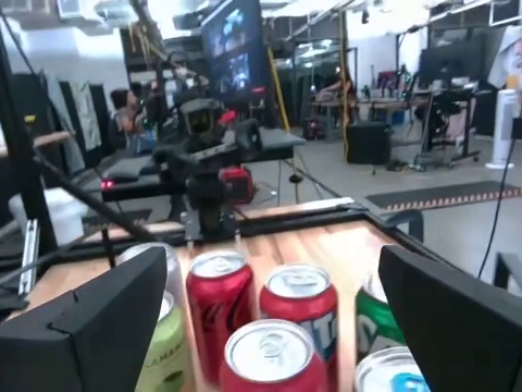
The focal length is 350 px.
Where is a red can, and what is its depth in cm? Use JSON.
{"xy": [272, 363], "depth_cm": 20.5}
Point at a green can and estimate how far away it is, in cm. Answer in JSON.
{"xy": [168, 370], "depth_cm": 26.0}
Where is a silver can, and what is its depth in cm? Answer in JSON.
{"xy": [388, 371], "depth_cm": 17.3}
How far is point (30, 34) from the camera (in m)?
4.166
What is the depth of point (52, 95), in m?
3.802
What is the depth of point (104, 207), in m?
0.767
